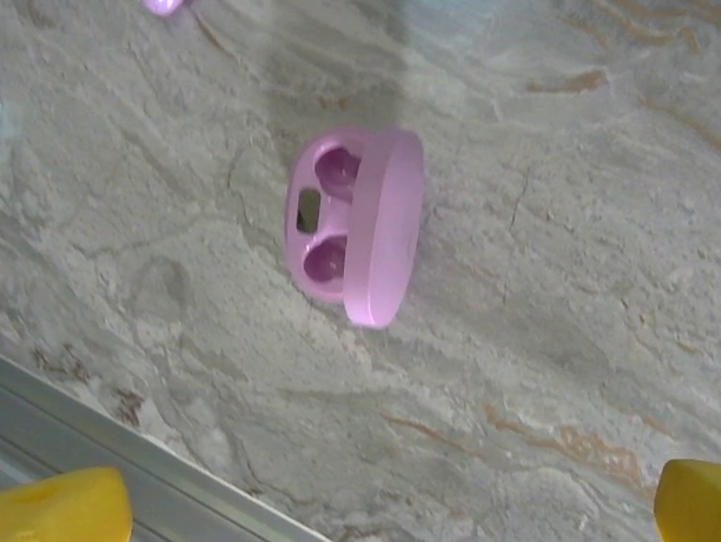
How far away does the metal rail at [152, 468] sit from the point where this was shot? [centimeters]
Approx. 25.8 centimetres.
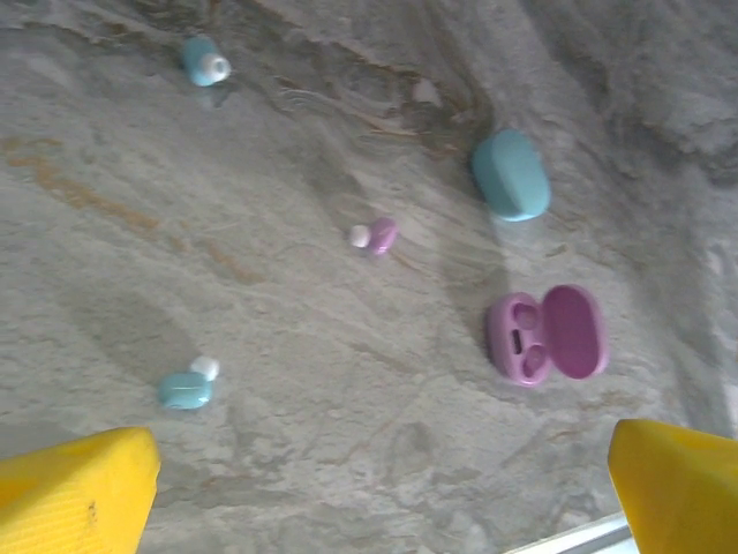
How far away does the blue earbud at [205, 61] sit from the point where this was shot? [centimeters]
Approx. 20.5 centimetres.
